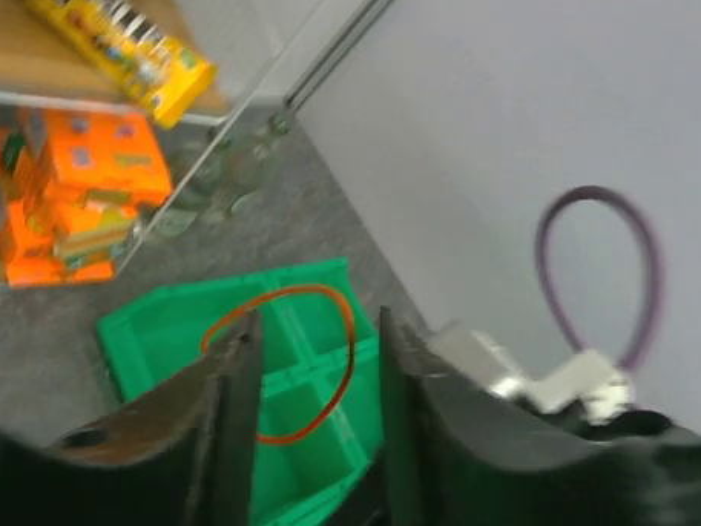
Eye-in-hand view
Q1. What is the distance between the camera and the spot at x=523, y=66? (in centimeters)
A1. Around 84.9 centimeters

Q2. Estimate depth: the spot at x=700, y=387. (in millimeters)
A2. Around 795 millimeters

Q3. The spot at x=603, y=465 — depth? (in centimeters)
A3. Around 4.0 centimeters

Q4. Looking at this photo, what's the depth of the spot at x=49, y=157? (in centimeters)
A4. Around 48.1 centimeters

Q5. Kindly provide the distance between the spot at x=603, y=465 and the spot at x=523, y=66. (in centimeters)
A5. Around 89.0 centimeters

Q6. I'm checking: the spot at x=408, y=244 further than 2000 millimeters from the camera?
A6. No

